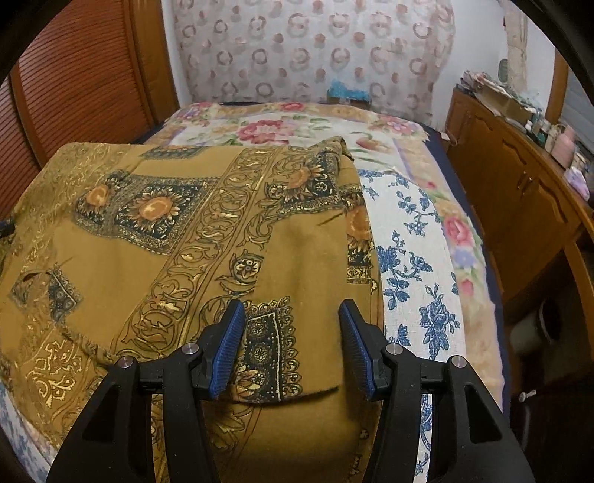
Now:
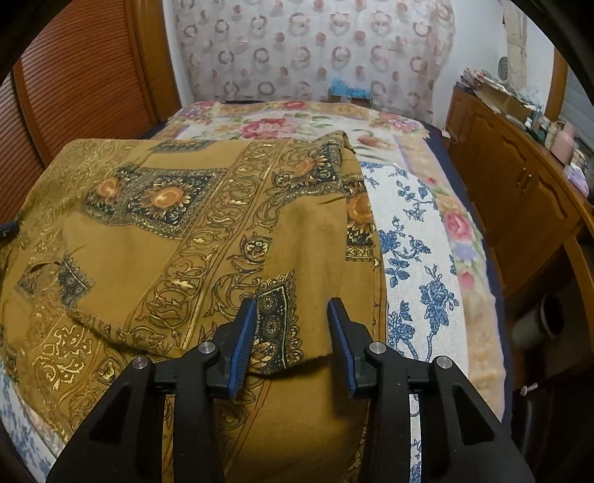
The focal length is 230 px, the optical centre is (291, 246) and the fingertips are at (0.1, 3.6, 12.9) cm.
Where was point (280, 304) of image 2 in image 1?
[271, 331]
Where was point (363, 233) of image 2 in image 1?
[361, 251]
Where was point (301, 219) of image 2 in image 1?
[295, 239]
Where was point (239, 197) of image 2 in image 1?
[230, 209]
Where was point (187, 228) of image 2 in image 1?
[175, 243]
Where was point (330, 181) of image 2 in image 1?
[327, 196]
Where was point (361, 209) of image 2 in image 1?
[359, 224]
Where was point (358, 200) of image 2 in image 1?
[356, 214]
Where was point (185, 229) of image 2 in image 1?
[172, 244]
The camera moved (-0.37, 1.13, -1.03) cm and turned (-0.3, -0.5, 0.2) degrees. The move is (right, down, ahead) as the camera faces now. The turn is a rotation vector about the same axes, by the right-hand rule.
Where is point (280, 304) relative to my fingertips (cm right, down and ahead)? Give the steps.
In image 1: (271, 331)
Lens distortion: too large to triangulate
Depth ≈ 12.2 cm
Right of the camera = (x - centre x) · depth / focal length = (280 - 291) · 12.2 / 230 = -0.6 cm
Down from the camera = (y - centre y) · depth / focal length = (304 - 246) · 12.2 / 230 = 3.1 cm
Offset = (right, down, depth) - fingertips = (-0.6, 3.1, 12.2) - (0.1, 3.6, 12.9) = (-0.7, -0.5, -0.7) cm
Between the fingers? yes
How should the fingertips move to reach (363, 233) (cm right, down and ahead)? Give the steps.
In image 1: (361, 251)
Lens distortion: small
Without the rotation = (361, 251) rotated by (0.3, 0.5, -0.2) degrees = (363, 250)
Shift in y = 250 - 233 = 17 px
Pixels from centre = 250 - 246 = 4 px
Depth = (focal length · move down - pixels from centre · move ahead) / shift = (230 · 1.13 - 4 · (-1.03)) / 17 = (259.9 - (-4.12)) / 17 = 264.02 / 17 = 15.5 cm
Right of the camera = (x - centre x) · depth / focal length = (363 - 291) · 15.5 / 230 = 4.9 cm
Down from the camera = (y - centre y) · depth / focal length = (233 - 246) · 15.5 / 230 = -0.9 cm
Offset = (right, down, depth) - fingertips = (4.9, -0.9, 15.5) - (0.1, 3.6, 12.9) = (4.8, -4.5, 2.6) cm
Between the fingers? no
